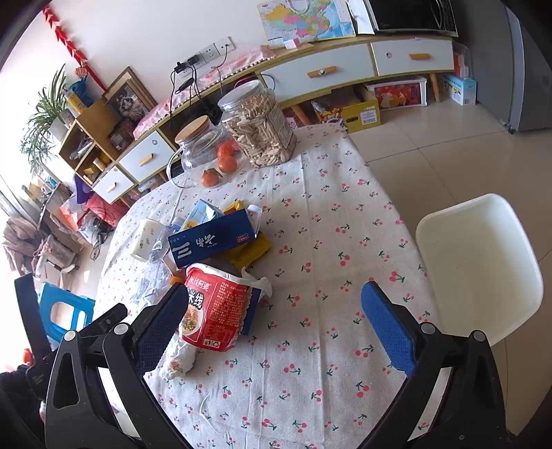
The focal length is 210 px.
**How far apart, point to point, are the noodle cup at pixel <214, 311> and the spot at <397, 251>? [millimetres] Roughly is fine.**
213 millimetres.

**Does the noodle cup at pixel <214, 311> sit beyond the 90 millimetres mark from the camera?**
Yep.

**Could you tell me how far apart the spot at <284, 405> and the spot at <352, 289> really are? [millimetres] Roughly is fine.**
153 millimetres.

**Would you say the spot at <352, 289> is behind the spot at <106, 125>, depth-wise, from the camera's view?**
Nope.

